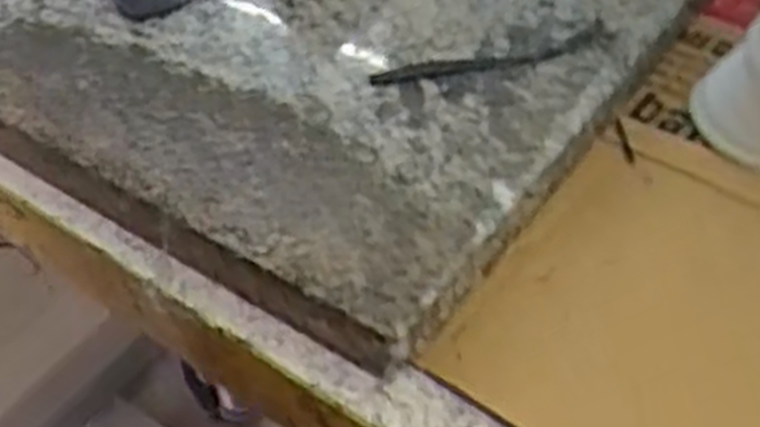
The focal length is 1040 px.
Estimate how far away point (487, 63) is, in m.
0.389
